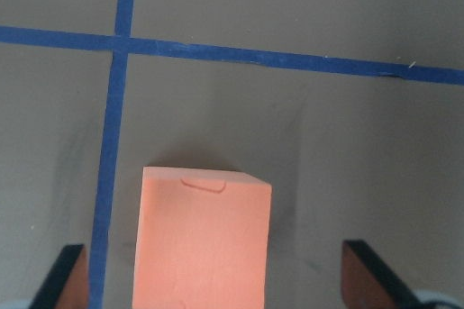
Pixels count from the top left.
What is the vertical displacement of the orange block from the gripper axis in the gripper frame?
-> Up: 0.1 cm
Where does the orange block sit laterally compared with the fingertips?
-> Left: 0.2 cm
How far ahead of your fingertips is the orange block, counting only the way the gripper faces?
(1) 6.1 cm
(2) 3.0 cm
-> (2)
